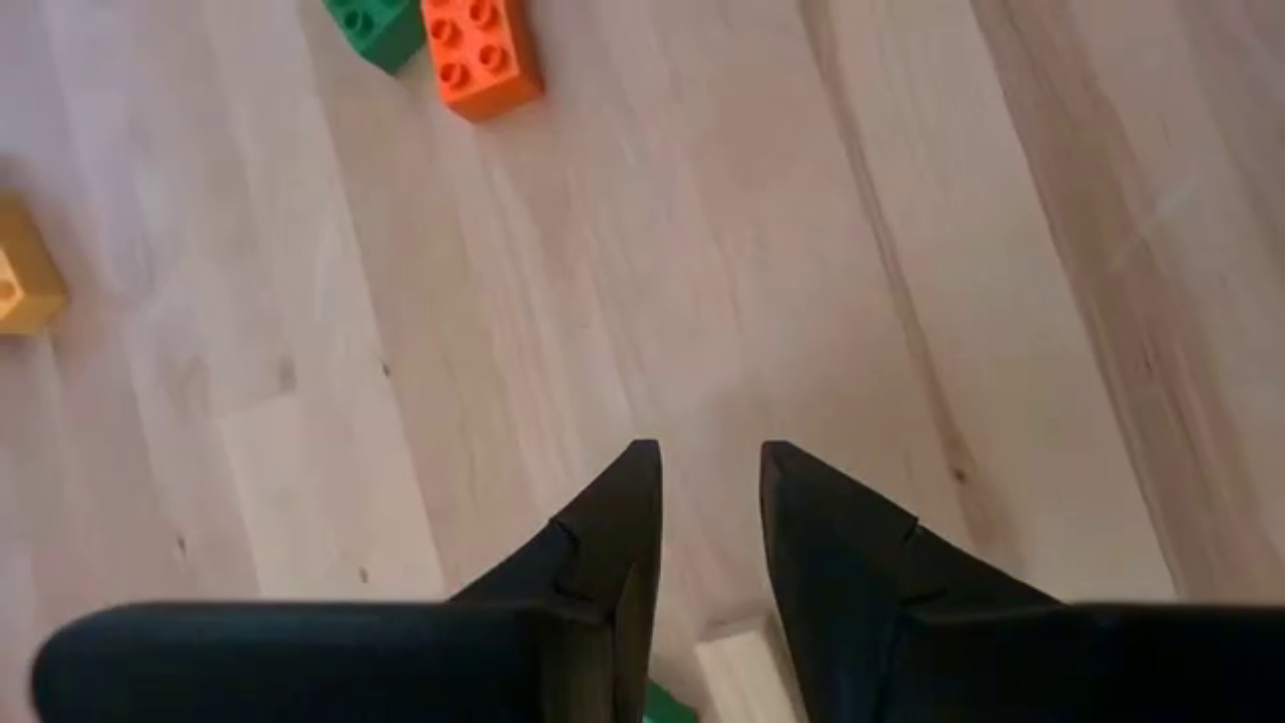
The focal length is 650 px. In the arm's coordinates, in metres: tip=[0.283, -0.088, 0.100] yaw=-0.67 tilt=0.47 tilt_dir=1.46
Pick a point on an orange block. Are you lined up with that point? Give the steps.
Orange block: at (478, 37)
Where the gripper would land: (766, 440)
Offset right in the image ≈ -0.094 m
Offset up in the image ≈ 0.137 m
Image right, in the arm's axes = (cos(yaw), sin(yaw)) = (cos(-0.67), sin(-0.67)) = (0.784, -0.621)
Image up, in the arm's axes = (-sin(yaw), cos(yaw)) = (0.621, 0.784)
Move = offset right * image right + offset up * image up = -0.094 * (0.784, -0.621) + 0.137 * (0.621, 0.784) = (0.011, 0.166) m
Goal = tip + move = (0.283, -0.088) + (0.011, 0.166) = (0.294, 0.078) m
Length of the move = sqrt(0.011^2 + 0.166^2) = 0.166 m
Lined up (within 0.02 m)? 0.166 >= 0.02, so no
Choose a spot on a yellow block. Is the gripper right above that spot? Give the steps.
Yellow block: at (33, 290)
Where the gripper would land: (766, 440)
Offset right in the image ≈ -0.334 m
Offset up in the image ≈ 0.063 m
Image right, in the arm's axes = (cos(yaw), sin(yaw)) = (cos(-0.67), sin(-0.67)) = (0.784, -0.621)
Image up, in the arm's axes = (-sin(yaw), cos(yaw)) = (0.621, 0.784)
Move = offset right * image right + offset up * image up = -0.334 * (0.784, -0.621) + 0.063 * (0.621, 0.784) = (-0.223, 0.257) m
Goal = tip + move = (0.283, -0.088) + (-0.223, 0.257) = (0.060, 0.169) m
Length of the move = sqrt((-0.223)^2 + 0.257^2) = 0.340 m
Lined up (within 0.02 m)? 0.340 >= 0.02, so no
